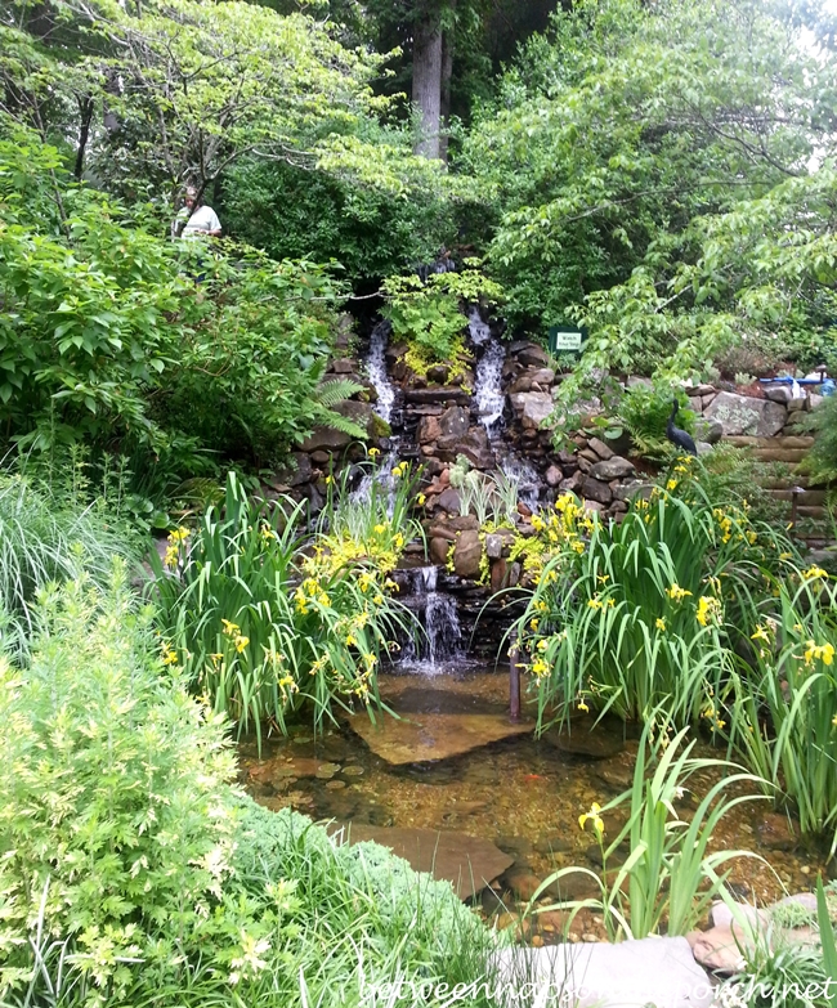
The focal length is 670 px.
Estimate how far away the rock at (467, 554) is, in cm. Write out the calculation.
Opposite edges: (471, 529), (465, 578)
Real size: about 32.7 cm
Size in the image = sqrt((471 - 465)^2 + (578 - 529)^2) = 49 px
Depth = focal length * real size / size in the image = 670 * 32.7 / 49 = 447.1 cm
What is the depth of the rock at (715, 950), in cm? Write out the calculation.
Opposite edges: (686, 939), (744, 939)
Real size: about 12.9 cm
Size in the image = 744 - 686 = 58 px
Depth = focal length * real size / size in the image = 670 * 12.9 / 58 = 149.0 cm
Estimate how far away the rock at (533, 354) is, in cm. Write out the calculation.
Opposite edges: (512, 353), (546, 353)
Real size: about 36.5 cm
Size in the image = 546 - 512 = 34 px
Depth = focal length * real size / size in the image = 670 * 36.5 / 34 = 719.3 cm
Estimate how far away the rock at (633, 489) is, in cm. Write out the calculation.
Opposite edges: (612, 490), (655, 486)
Real size: about 32.8 cm
Size in the image = sqrt((655 - 612)^2 + (490 - 486)^2) = 43 px
Depth = focal length * real size / size in the image = 670 * 32.8 / 43 = 511.1 cm
